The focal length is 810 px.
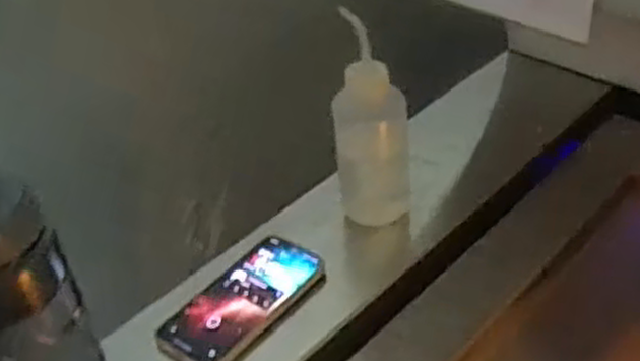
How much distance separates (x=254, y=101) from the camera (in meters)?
1.502

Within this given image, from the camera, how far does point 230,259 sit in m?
0.795

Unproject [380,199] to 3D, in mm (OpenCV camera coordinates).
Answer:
(61, 19, 805)

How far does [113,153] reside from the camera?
49.50 inches

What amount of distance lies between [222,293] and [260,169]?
81.1 centimetres

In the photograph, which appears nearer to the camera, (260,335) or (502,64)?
(260,335)

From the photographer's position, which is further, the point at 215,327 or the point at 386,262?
the point at 386,262

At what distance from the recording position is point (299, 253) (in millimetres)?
788

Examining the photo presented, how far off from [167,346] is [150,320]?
0.102 feet

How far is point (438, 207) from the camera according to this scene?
3.656 ft

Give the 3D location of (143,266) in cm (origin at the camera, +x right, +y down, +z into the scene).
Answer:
(-31.0, 15.3, 145.4)

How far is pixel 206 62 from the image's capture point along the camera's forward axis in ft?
4.593

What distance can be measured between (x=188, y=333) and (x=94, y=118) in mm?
563

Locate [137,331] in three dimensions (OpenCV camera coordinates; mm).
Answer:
(-162, 134, 733)

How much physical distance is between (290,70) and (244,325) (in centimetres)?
85.2

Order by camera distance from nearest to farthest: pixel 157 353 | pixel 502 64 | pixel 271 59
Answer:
pixel 157 353, pixel 502 64, pixel 271 59

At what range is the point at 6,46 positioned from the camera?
3.642ft

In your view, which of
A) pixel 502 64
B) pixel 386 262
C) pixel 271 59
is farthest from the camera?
pixel 271 59

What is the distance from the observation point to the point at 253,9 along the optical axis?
1.423m

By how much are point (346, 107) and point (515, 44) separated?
0.401m

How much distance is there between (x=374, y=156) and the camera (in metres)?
0.774

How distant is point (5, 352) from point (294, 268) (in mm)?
274
